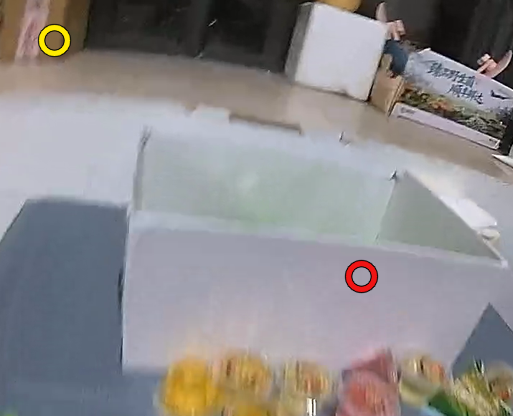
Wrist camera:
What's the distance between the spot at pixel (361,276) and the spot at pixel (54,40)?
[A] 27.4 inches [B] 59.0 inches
A
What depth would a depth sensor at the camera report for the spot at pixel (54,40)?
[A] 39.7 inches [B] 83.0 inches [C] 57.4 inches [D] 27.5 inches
D
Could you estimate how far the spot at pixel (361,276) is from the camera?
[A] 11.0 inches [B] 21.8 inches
A
